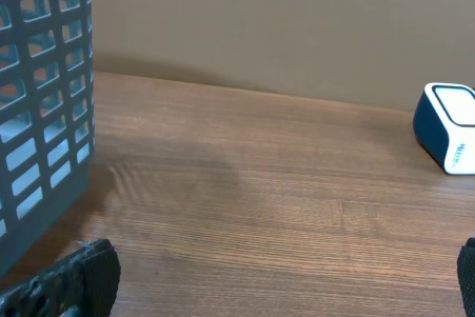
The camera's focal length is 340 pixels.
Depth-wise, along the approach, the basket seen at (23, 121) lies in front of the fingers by 143 millimetres.
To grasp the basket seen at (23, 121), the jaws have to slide left.
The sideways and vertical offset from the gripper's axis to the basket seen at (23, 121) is 183 millimetres left and 21 millimetres down.
